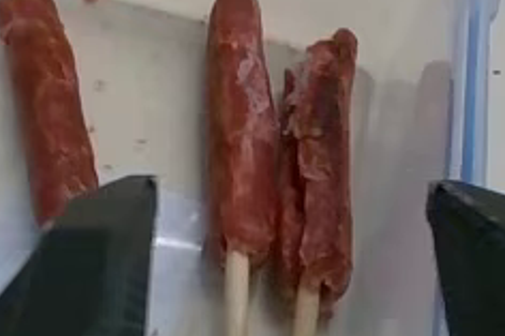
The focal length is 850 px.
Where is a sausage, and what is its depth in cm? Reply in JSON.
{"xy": [60, 168], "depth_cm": 18.8}
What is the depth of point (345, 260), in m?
0.18
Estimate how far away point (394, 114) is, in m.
0.23
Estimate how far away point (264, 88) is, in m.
0.22
